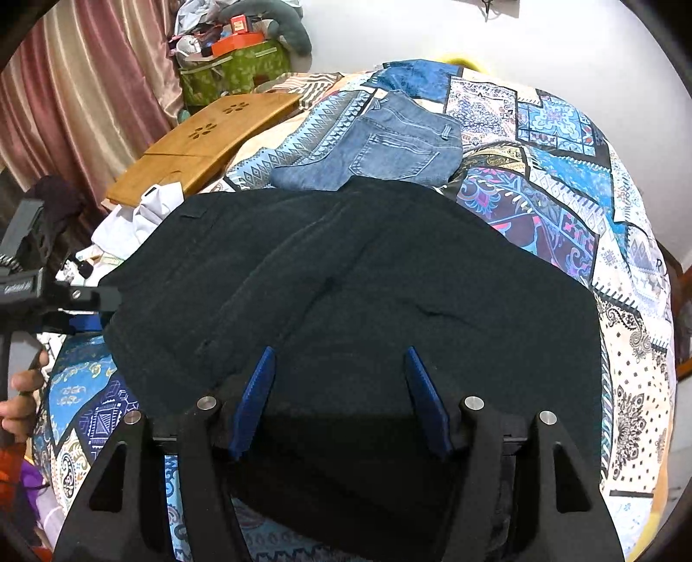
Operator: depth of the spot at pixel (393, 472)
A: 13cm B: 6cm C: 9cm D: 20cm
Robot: C
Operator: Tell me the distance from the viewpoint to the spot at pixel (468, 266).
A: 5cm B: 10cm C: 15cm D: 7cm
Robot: C
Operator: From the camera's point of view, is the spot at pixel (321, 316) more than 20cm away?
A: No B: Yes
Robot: A
